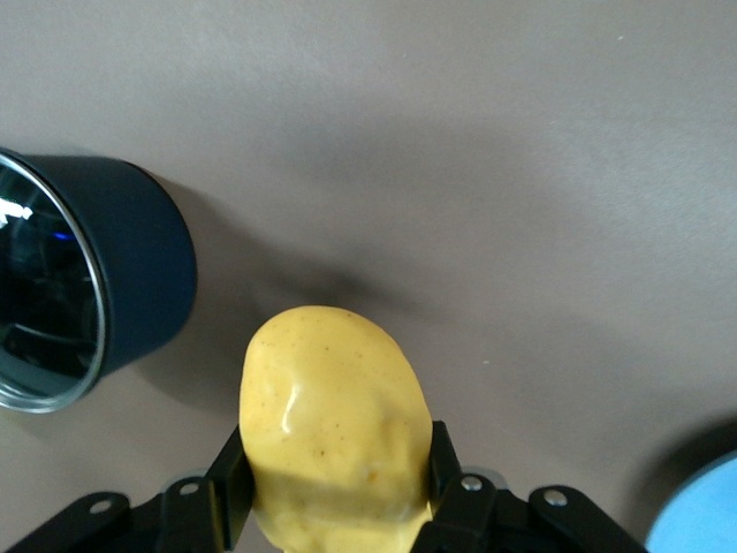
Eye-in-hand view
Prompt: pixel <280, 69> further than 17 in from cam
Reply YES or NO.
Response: NO

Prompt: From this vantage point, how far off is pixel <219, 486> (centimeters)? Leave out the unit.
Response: 11.9

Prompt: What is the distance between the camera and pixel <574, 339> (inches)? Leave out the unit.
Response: 10.3

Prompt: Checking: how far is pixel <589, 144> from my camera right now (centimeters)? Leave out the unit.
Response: 23.4

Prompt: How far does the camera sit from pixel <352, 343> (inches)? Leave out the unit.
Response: 5.4

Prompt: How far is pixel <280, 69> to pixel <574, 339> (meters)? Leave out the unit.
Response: 0.242

